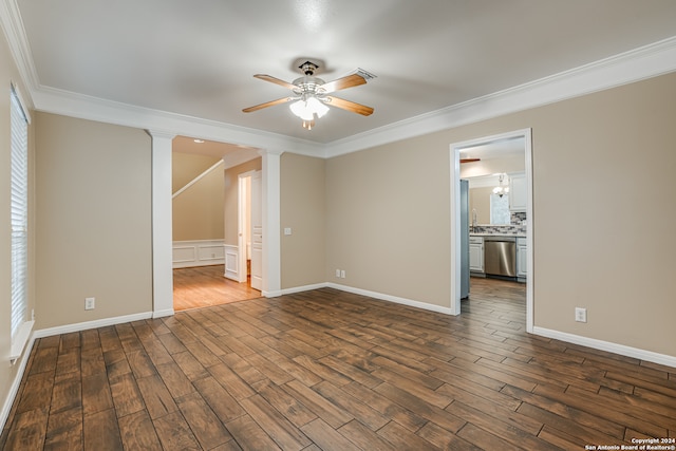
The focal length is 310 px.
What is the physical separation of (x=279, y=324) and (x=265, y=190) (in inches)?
92.4

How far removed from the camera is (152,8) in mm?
2107

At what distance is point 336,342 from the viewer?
10.6 feet

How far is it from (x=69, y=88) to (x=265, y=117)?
212cm

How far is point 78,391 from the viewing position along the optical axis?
2.33m

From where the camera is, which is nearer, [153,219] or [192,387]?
[192,387]

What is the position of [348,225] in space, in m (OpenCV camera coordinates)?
(0.18, 0.00, 5.58)

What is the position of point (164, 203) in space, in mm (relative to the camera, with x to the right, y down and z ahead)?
(-2318, -296, 4160)

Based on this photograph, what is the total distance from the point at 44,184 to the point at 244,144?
244 cm

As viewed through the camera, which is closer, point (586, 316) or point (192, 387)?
point (192, 387)

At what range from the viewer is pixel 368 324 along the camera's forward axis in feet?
12.4

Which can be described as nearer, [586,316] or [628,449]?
[628,449]

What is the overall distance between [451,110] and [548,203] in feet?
5.38

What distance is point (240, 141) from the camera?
4840 millimetres

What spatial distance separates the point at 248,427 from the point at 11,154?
2.56 metres

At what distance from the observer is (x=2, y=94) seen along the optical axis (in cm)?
204

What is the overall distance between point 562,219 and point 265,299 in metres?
4.15

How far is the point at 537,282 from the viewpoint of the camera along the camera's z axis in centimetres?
337

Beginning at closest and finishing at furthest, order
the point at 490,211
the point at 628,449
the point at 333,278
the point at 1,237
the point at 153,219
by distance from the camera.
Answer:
the point at 628,449
the point at 1,237
the point at 153,219
the point at 333,278
the point at 490,211

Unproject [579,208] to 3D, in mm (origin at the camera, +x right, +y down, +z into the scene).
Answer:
(2395, -168, 3094)

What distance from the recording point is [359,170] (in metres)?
5.34

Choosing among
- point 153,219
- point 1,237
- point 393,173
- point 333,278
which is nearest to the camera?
point 1,237

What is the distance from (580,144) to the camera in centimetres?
308
